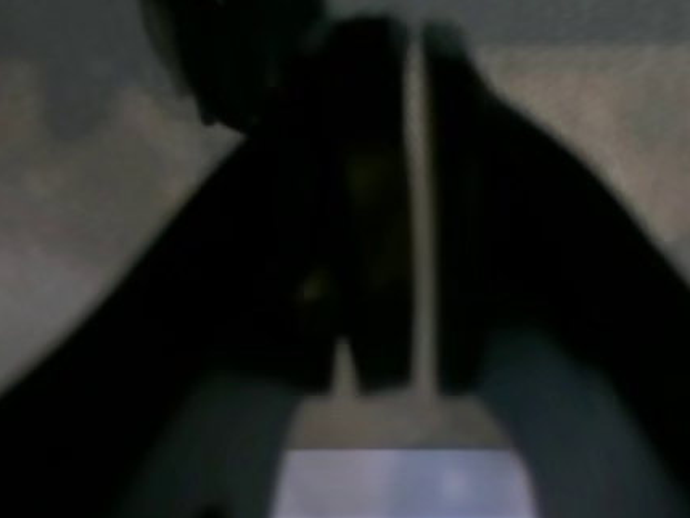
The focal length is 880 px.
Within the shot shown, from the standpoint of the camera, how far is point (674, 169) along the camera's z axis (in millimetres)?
757

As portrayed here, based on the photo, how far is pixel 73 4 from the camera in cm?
67.2

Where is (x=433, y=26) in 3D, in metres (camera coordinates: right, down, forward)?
(0.069, -0.178, 0.657)

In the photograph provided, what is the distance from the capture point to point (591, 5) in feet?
2.090

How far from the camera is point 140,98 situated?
0.738 meters

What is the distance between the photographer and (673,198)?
78.3cm

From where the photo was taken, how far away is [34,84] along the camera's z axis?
2.396 feet

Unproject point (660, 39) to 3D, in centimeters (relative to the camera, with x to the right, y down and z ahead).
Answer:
(24.7, -17.1, 65.7)

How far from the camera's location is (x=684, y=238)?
2.696 ft

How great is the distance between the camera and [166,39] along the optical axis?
0.691 meters

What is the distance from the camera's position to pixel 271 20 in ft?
2.017

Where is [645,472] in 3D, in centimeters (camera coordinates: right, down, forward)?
(2.1, 1.4, 6.1)
